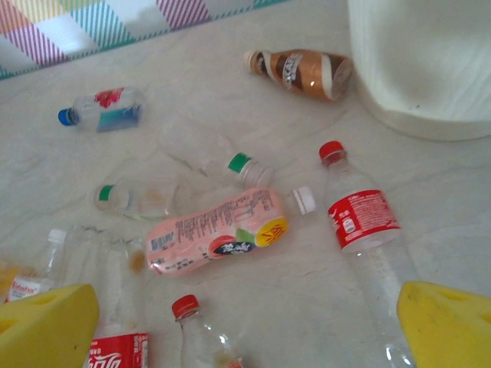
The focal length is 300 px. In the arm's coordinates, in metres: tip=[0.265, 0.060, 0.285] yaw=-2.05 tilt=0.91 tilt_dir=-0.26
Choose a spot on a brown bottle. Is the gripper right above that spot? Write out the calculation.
Brown bottle: at (317, 74)
Going straight down, the gripper lands at: (312, 313)
Offset right in the picture ≈ 0.040 m
Offset up in the picture ≈ 0.274 m
Picture right, in the arm's axes = (cos(yaw), sin(yaw)) = (cos(-2.05), sin(-2.05)) = (-0.461, -0.887)
Picture up, in the arm's axes = (-sin(yaw), cos(yaw)) = (0.887, -0.461)
Move = offset right × picture right + offset up × picture up = 0.040 × (-0.461, -0.887) + 0.274 × (0.887, -0.461) = (0.225, -0.162) m
New position = tip + move = (0.265, 0.060) + (0.225, -0.162) = (0.490, -0.102) m
Length of the move = √(0.225² + (-0.162)²) = 0.277 m
Lined up (within 0.02 m)? 0.277 ≥ 0.02, so no
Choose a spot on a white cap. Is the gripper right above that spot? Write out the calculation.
White cap: at (304, 195)
Going straight down, the gripper lands at: (312, 313)
Offset right in the picture ≈ 0.007 m (as if seen from straight overhead; perspective puts the point's pixel left of the landing spot)
Offset up in the picture ≈ 0.120 m
Picture right, in the arm's axes = (cos(yaw), sin(yaw)) = (cos(-2.05), sin(-2.05)) = (-0.461, -0.887)
Picture up, in the arm's axes = (-sin(yaw), cos(yaw)) = (0.887, -0.461)
Move = offset right × picture right + offset up × picture up = 0.007 × (-0.461, -0.887) + 0.120 × (0.887, -0.461) = (0.103, -0.062) m
New position = tip + move = (0.265, 0.060) + (0.103, -0.062) = (0.368, -0.002) m
Length of the move = √(0.103² + (-0.062)²) = 0.120 m
Lined up (within 0.02 m)? 0.120 ≥ 0.02, so no
